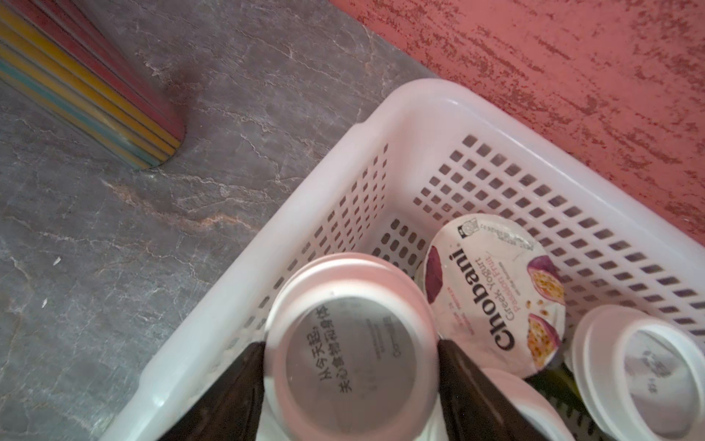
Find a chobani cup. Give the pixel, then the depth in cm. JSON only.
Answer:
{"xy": [492, 298], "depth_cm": 15.9}

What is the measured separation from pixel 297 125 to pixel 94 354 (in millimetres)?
237

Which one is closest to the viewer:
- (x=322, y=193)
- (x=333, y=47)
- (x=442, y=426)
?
(x=442, y=426)

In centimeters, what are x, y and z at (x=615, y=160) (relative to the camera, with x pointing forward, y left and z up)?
(26.6, -28.9, 5.6)

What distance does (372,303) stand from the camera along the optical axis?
0.093 metres

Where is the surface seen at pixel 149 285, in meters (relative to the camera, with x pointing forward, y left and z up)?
(0.197, 0.158, -0.051)

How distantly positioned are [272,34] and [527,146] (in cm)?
28.4

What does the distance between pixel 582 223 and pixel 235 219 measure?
25.3 centimetres

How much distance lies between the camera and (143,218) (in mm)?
211

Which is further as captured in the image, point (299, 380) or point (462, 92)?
point (462, 92)

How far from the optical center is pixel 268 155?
240 mm

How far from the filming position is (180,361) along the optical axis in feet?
0.311

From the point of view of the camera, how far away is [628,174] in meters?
0.269

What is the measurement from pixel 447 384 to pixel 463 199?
137 millimetres

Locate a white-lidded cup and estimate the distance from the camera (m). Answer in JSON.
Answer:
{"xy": [349, 382], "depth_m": 0.093}

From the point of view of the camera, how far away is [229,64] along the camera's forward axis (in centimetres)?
26.6

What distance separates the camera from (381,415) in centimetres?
8.8

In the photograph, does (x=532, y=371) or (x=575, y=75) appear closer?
(x=532, y=371)

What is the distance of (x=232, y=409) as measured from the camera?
0.071 metres
